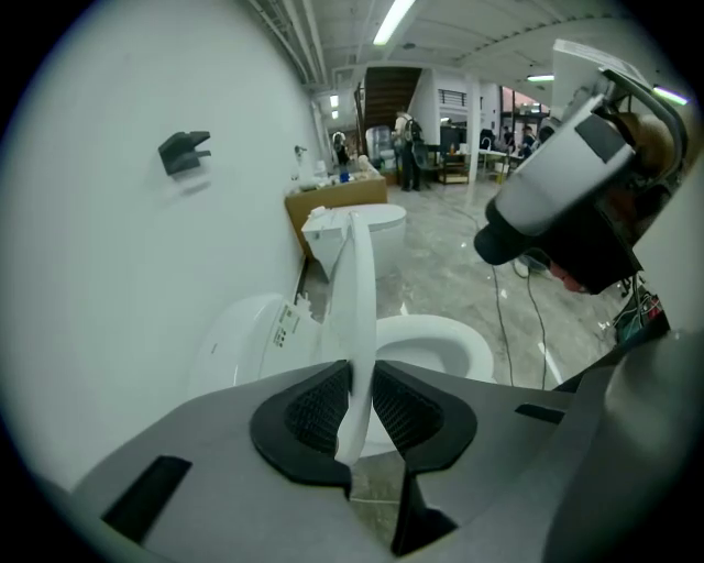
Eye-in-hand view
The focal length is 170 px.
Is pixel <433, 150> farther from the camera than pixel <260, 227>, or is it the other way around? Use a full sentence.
Seen from the camera, of pixel <433, 150> and pixel <260, 227> the further one is pixel <433, 150>.

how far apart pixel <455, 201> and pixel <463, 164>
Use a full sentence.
Measured point to point, pixel <455, 201> and pixel <463, 164> are 1.90 m apart.

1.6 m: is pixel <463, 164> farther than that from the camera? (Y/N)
Y

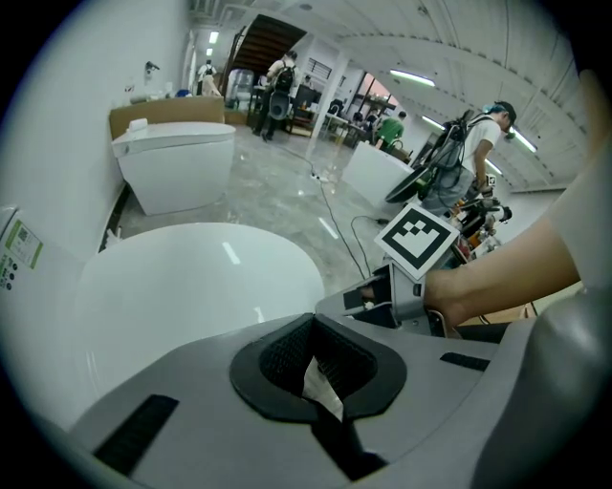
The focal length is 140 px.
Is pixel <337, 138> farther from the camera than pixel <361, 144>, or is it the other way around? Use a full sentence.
Seen from the camera, of pixel <337, 138> and pixel <361, 144> the further one is pixel <337, 138>.

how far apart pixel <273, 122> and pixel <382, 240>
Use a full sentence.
Measured point to point, pixel <273, 122> and pixel <382, 240> are 2.96 m apart.

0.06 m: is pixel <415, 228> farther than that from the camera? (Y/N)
Y

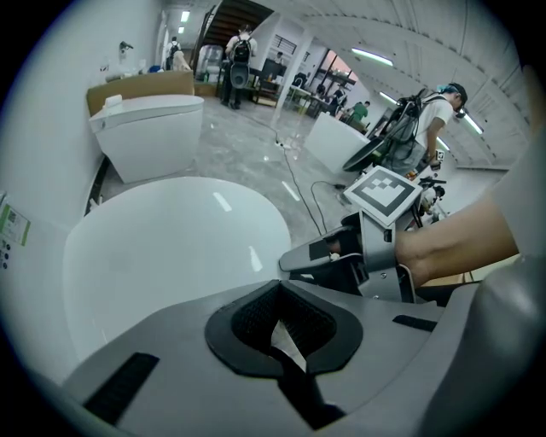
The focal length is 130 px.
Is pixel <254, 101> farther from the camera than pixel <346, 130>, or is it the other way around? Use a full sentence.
Seen from the camera, of pixel <254, 101> and pixel <346, 130> the further one is pixel <254, 101>.

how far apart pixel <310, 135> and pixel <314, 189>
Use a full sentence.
Measured point to point, pixel <310, 135> and pixel <314, 189> are 1.02 m apart.

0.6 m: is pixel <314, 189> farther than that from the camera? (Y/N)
Y

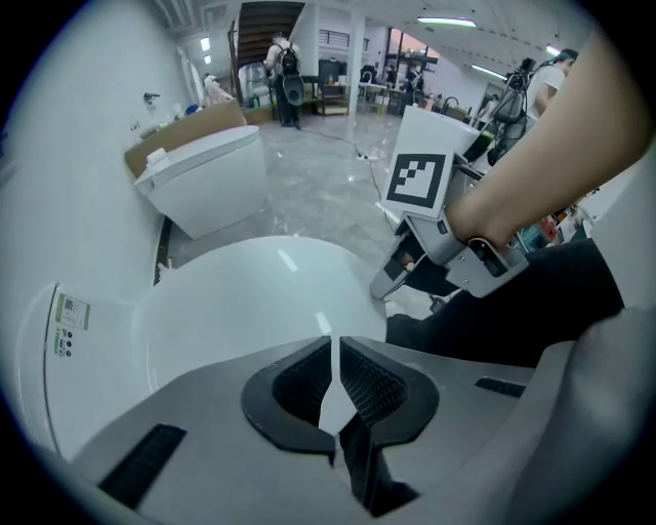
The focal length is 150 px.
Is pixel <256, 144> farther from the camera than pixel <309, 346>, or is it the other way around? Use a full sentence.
Seen from the camera, of pixel <256, 144> and pixel <309, 346> the further one is pixel <256, 144>.

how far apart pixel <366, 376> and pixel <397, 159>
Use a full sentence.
Measured point to point, pixel <366, 376> and pixel <397, 159> are 0.18 m apart.

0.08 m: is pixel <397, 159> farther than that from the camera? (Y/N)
Y

